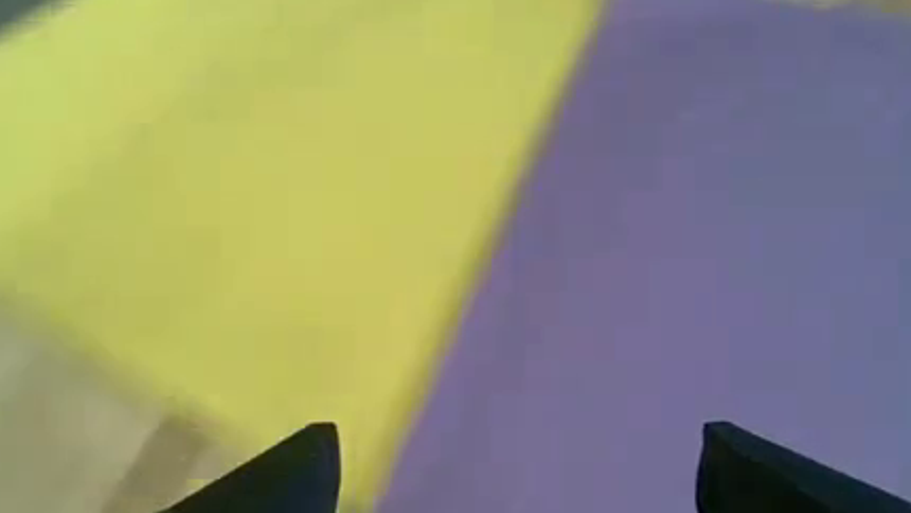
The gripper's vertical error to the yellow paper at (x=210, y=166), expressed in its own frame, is 3.1 centimetres up.
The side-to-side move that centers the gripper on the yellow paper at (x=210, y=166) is 8.7 centimetres left.
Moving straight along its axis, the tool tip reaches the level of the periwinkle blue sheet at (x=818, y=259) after 9.0 centimetres.
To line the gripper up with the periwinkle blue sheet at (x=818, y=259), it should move 8.9 centimetres right and 0.9 centimetres up.
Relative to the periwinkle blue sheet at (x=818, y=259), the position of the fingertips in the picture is lower.
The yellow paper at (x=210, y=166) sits 21.0 centimetres from the camera.
